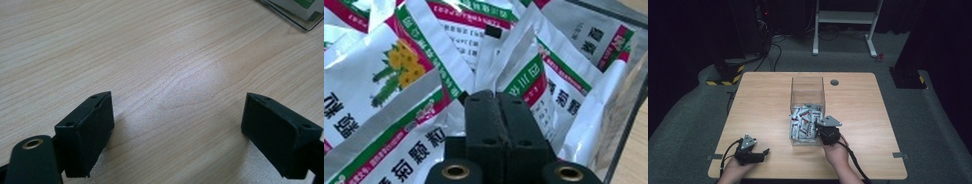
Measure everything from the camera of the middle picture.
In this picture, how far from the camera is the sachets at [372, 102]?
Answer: Approx. 11.7 cm
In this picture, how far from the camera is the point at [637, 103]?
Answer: Approx. 12.2 cm
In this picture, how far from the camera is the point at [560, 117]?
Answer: Approx. 14.9 cm
